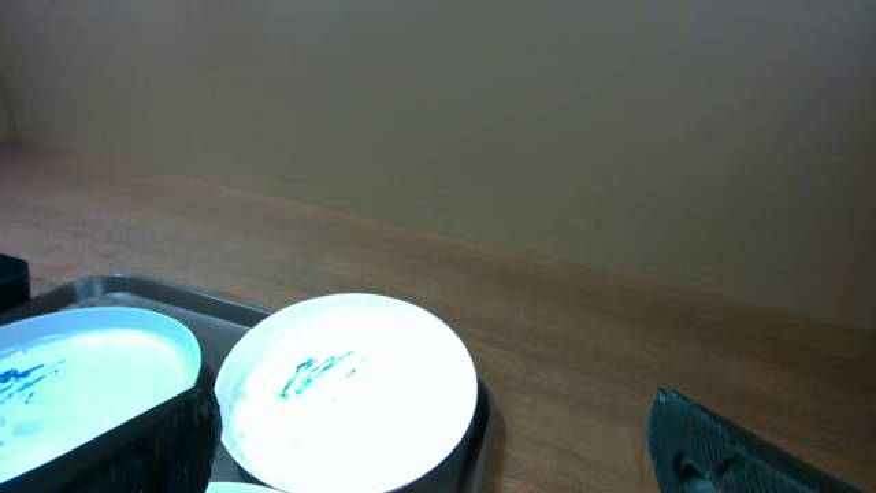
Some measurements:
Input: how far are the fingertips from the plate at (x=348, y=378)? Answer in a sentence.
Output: The plate at (x=348, y=378) is located 26.1 centimetres from the end effector's fingertips.
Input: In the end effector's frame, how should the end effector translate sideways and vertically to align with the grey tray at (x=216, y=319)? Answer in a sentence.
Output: In the gripper's frame, pointing the fingers straight at the grey tray at (x=216, y=319) calls for a shift of 20.1 centimetres left and 16.0 centimetres down.
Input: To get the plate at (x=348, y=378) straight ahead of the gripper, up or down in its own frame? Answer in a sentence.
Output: To aim directly at the plate at (x=348, y=378), the end effector must shift, in its own frame, down.
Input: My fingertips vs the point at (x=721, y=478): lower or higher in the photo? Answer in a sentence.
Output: In the photo, the fingertips appear higher than the point at (x=721, y=478).
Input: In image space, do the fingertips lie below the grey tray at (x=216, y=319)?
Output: Yes.
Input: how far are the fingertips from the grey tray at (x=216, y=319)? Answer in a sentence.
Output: The grey tray is located 37.0 centimetres from the end effector's fingertips.
